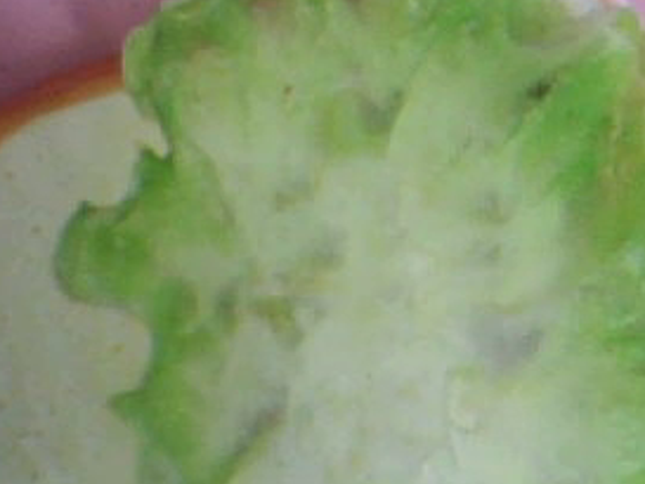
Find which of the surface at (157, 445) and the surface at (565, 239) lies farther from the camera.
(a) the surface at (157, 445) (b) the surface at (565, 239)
(b)
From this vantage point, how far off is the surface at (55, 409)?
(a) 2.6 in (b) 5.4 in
(b)
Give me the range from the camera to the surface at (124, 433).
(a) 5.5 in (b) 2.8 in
(a)
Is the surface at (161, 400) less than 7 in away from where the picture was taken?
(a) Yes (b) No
(a)
